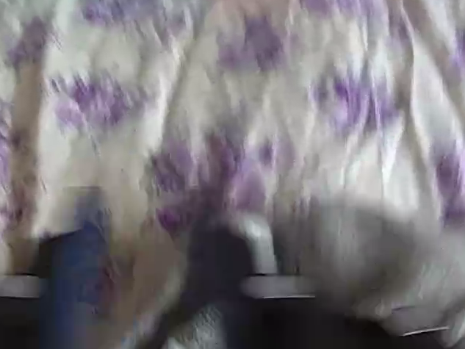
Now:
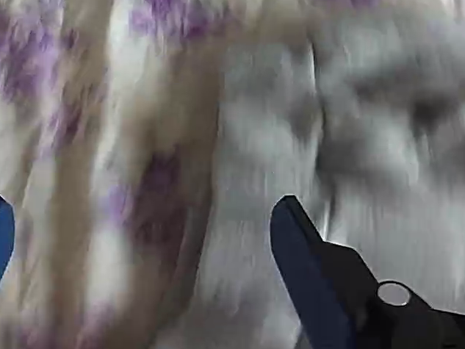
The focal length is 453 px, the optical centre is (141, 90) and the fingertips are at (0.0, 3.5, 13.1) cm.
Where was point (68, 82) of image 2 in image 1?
[14, 173]
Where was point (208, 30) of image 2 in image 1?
[126, 114]
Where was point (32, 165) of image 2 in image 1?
out of view
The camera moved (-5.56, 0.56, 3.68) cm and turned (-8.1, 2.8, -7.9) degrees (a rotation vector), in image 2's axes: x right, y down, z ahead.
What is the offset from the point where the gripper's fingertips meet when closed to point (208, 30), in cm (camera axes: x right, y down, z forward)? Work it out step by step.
Match in image 1: (126, 114)
Lens distortion: small
With the camera's turn undone = (126, 114) rotated by (8.1, -2.8, 7.9) degrees = (105, 46)
Parallax in x = 105 - 208 = -103 px
Pixels from centre = 105 - 141 = -36 px
Depth = (focal length × move right - pixels from centre × move ahead) / parallax = (453 × (-5.56) - (-36) × 3.68) / (-103) = (-2518.68 - (-132.48)) / (-103) = -2386.2 / (-103) = 23.2 cm
Right of the camera = (x - centre x) × depth / focal length = (208 - 141) × 23.2 / 453 = 3.4 cm
Down from the camera = (y - centre y) × depth / focal length = (30 - 90) × 23.2 / 453 = -3.1 cm
Offset = (right, down, depth) - fingertips = (3.4, -3.1, 23.2) - (0.0, 3.5, 13.1) = (3.4, -6.6, 10.1) cm
Between the fingers? no
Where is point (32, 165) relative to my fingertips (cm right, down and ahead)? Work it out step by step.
Match in image 1: out of view, so can't triangulate
Estimated depth ≈ 20.2 cm
Right of the camera ≈ -5.0 cm
Down from the camera ≈ 3.4 cm
Offset = (right, down, depth) - fingertips = (-5.0, 3.4, 20.2) - (0.0, 3.5, 13.1) = (-5.0, -0.1, 7.1) cm
Between the fingers? no
